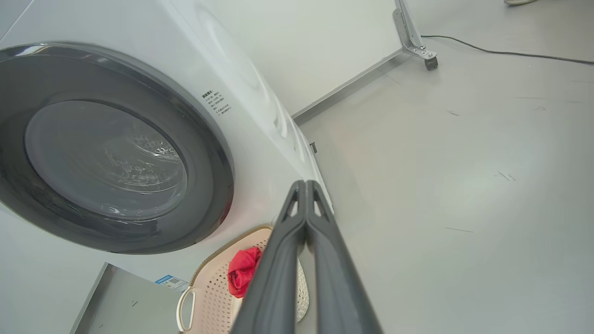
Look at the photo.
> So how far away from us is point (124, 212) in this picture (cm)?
About 55.1 cm.
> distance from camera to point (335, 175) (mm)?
About 802 mm.
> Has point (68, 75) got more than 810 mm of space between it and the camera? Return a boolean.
False
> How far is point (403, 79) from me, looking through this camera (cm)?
About 95.9 cm.
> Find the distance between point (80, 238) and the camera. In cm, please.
About 51.6 cm.
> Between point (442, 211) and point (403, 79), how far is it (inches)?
About 27.0 in.
